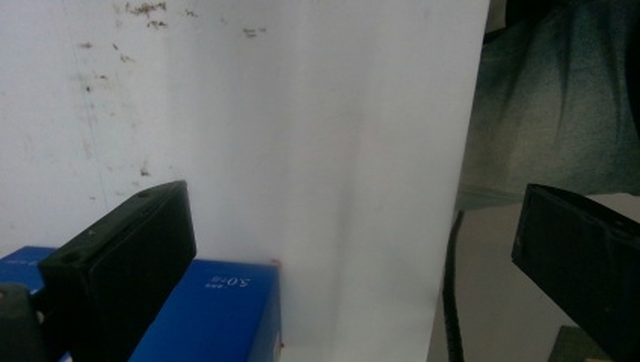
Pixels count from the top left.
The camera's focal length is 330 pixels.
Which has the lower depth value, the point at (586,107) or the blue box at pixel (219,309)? the blue box at pixel (219,309)
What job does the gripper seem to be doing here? It may be about to handle something on or near the white surface, but the exact task isn't clear.
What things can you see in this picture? Black gripper jaws, blue packaging, a scuffed white surface, a dark cord and some denim-like fabric are in view.
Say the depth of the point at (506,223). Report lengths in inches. Around 39.4 inches.
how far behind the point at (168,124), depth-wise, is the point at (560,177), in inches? About 4.0 inches further away.
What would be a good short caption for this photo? Gripper's view over a scuffed white surface
